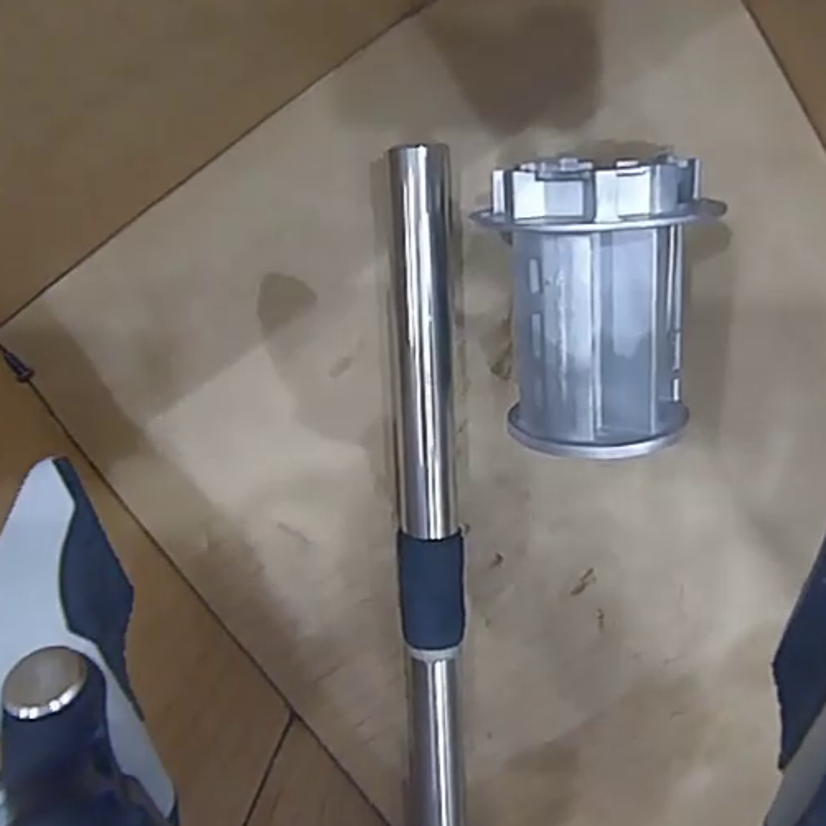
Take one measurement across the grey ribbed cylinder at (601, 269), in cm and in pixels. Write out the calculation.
Physical span ≈ 6.7 cm
Opposite edges: (596, 157), (611, 457)
Apparent span = √((611 − 596)² + (457 − 157)²) = 300 px
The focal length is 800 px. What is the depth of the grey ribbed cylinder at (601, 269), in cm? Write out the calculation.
Distance = focal length × physical span / apparent span = 800 × 6.7 / 300 = 17.9 cm
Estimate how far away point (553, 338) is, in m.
0.18
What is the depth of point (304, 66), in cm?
19.1
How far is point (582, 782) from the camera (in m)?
0.26
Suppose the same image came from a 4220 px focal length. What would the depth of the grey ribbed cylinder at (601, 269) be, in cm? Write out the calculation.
Distance = focal length × physical span / apparent span = 4220 × 6.7 / 300 = 94.2 cm
